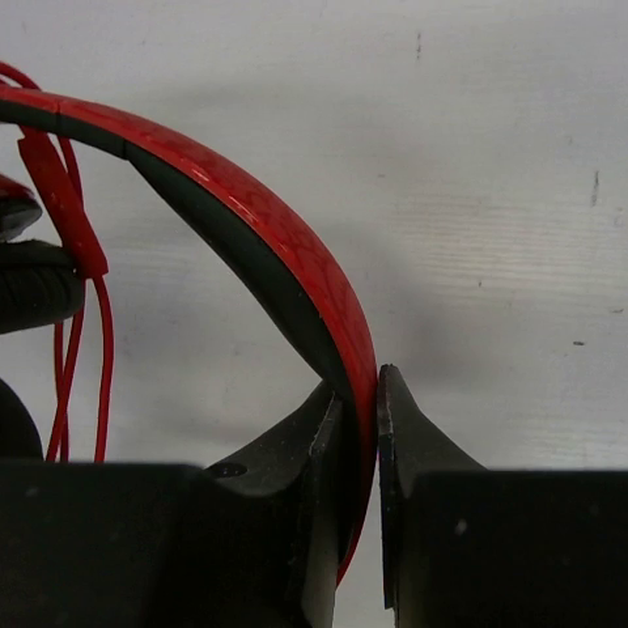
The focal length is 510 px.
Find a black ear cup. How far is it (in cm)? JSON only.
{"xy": [25, 287], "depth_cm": 13.8}
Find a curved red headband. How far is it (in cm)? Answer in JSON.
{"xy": [139, 140], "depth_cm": 10.7}
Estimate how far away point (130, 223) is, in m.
0.271
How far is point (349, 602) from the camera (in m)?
0.256
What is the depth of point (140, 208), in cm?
27.0
